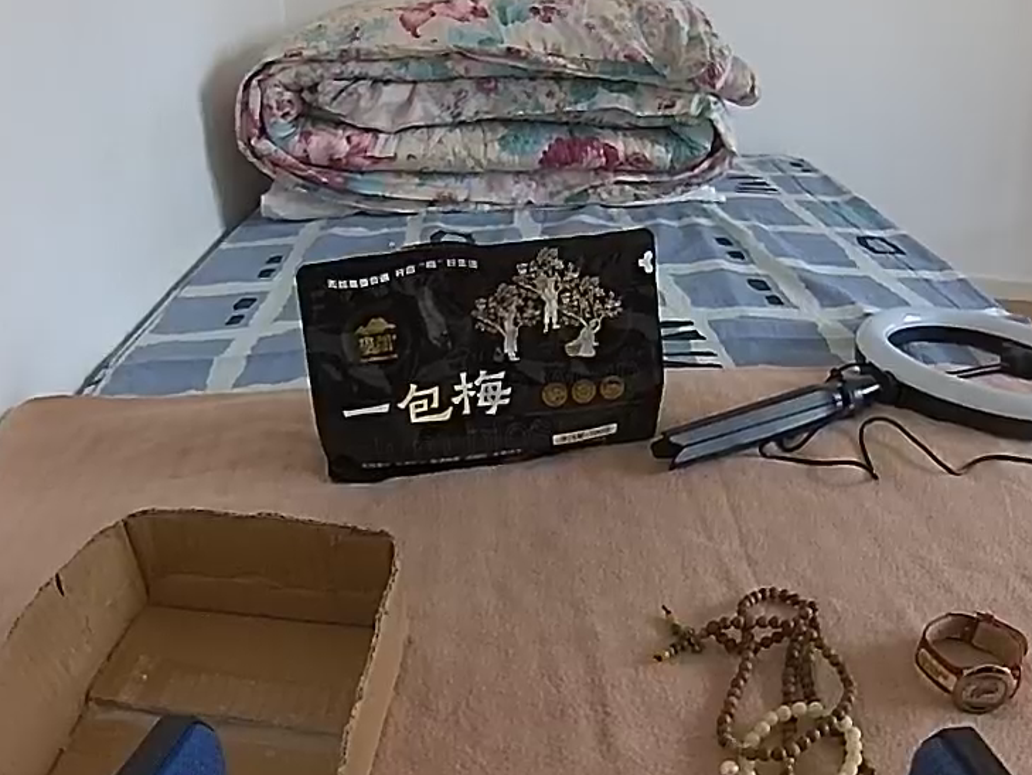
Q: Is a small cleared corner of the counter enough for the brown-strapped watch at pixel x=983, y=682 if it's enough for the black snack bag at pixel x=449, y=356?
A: Yes.
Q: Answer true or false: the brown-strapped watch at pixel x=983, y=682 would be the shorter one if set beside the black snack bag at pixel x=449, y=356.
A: True.
